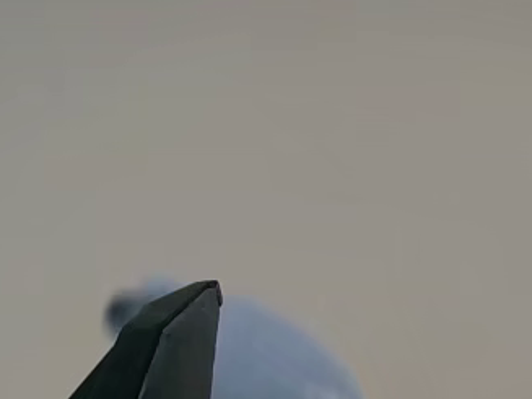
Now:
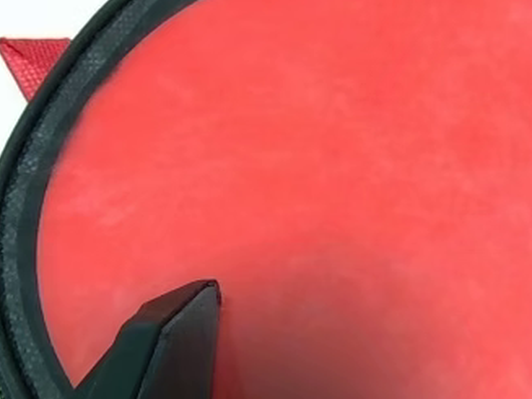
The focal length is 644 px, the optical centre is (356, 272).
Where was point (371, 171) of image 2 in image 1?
out of view
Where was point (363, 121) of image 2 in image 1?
out of view
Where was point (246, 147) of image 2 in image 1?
out of view
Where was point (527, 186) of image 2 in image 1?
out of view
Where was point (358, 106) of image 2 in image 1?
out of view
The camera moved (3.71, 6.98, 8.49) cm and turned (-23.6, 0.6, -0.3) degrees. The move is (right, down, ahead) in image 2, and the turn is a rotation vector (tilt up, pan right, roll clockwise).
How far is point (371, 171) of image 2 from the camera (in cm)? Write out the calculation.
Match in image 1: out of view, so can't triangulate
Depth ≈ 13.6 cm
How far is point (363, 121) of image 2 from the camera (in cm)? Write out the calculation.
Match in image 1: out of view, so can't triangulate
Depth ≈ 14.0 cm
